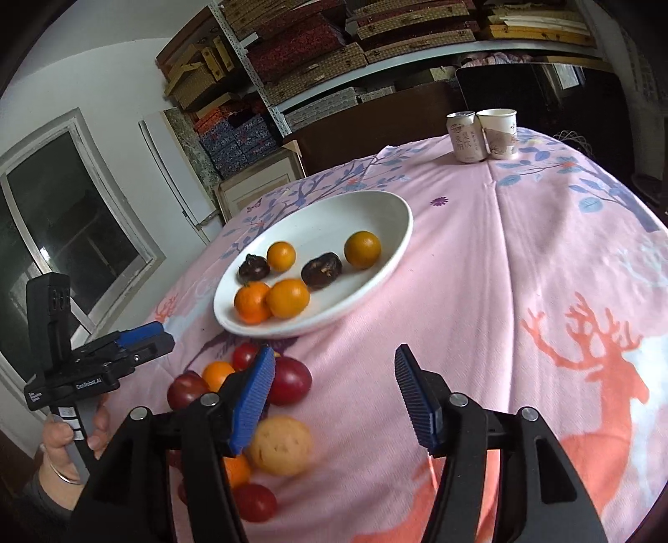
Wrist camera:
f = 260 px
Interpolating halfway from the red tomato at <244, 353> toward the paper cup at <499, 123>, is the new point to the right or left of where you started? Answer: right
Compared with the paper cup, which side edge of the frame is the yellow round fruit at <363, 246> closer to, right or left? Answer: left
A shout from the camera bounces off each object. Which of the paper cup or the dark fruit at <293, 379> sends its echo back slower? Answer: the paper cup
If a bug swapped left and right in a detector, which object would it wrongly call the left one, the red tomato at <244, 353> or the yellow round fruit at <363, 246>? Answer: the yellow round fruit
